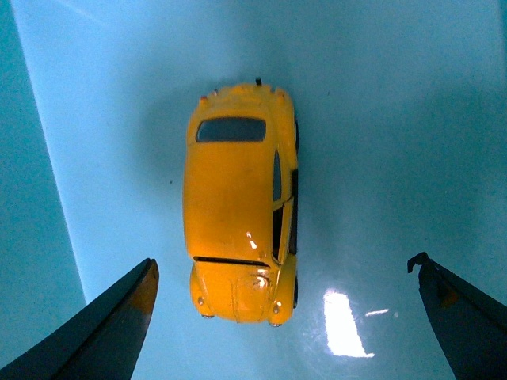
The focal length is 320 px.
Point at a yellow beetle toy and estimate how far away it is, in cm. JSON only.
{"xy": [239, 202], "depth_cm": 11.1}
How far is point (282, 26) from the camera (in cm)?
14.0
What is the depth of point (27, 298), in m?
0.153
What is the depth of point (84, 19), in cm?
16.3
